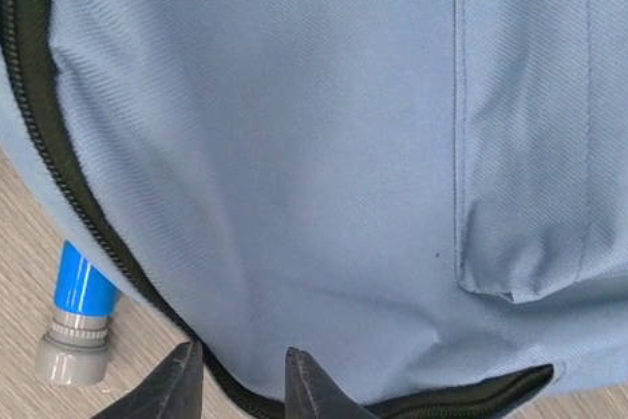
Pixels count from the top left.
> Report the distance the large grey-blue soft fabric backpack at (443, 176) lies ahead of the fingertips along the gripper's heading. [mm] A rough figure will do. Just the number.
77
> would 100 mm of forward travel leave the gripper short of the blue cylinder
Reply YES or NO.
NO
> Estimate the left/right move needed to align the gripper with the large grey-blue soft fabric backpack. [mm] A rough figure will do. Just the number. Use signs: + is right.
+69
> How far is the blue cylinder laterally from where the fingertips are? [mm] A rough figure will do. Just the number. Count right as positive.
-71
